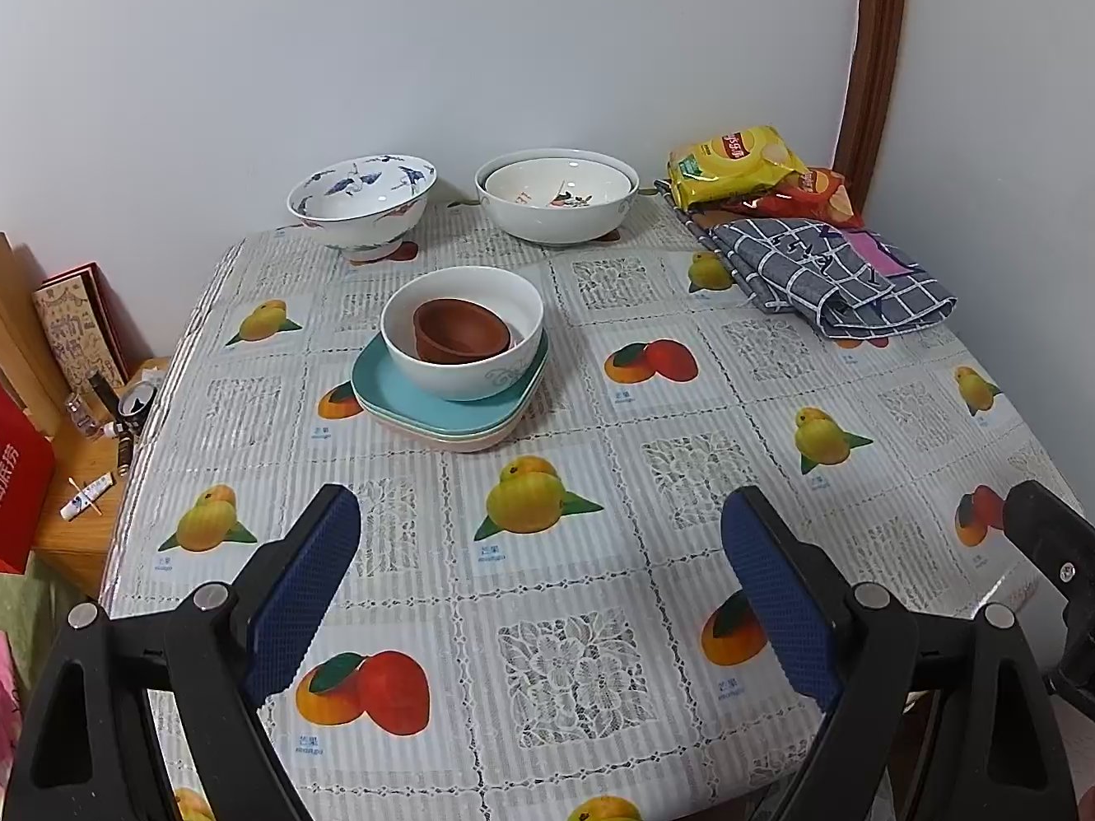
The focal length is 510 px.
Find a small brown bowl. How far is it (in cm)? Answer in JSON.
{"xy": [458, 328], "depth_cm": 38.8}
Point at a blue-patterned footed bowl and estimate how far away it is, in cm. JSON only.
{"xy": [360, 199], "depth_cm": 61.1}
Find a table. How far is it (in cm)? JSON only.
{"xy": [590, 566], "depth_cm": 30.0}
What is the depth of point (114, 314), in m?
0.647
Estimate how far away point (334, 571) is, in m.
0.097
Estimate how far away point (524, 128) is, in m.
0.639
